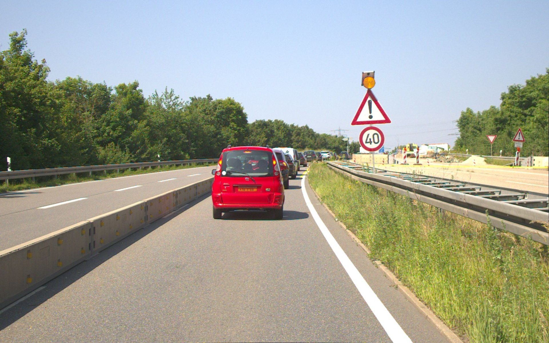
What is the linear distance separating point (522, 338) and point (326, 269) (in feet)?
20.1

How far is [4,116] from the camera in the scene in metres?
46.5

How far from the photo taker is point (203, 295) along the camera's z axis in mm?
10596

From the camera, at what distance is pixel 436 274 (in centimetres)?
1034

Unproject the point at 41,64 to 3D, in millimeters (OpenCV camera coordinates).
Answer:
(-13075, -5825, 55465)

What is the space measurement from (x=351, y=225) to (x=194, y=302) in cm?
1004

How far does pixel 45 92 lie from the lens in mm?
51299

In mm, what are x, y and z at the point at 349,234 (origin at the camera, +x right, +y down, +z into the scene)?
(1458, 1253, 18518)

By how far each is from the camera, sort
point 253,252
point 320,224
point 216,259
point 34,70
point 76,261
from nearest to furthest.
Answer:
point 76,261, point 216,259, point 253,252, point 320,224, point 34,70

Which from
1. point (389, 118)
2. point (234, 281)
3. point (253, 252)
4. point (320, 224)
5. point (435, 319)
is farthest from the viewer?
point (389, 118)

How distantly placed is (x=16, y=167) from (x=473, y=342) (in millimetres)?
38841

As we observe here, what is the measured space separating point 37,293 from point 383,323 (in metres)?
3.85

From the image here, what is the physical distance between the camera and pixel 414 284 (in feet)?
35.0

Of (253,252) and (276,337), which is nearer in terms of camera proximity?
(276,337)

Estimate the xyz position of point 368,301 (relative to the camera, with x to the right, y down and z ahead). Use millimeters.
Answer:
(988, 1371, 10138)

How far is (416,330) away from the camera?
8510mm

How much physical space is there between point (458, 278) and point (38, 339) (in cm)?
420

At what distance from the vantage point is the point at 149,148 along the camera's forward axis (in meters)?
78.4

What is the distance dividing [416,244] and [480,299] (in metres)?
5.44

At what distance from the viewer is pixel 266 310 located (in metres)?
9.62

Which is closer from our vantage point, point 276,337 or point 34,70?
point 276,337

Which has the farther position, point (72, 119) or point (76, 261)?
point (72, 119)

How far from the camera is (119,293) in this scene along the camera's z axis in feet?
35.2
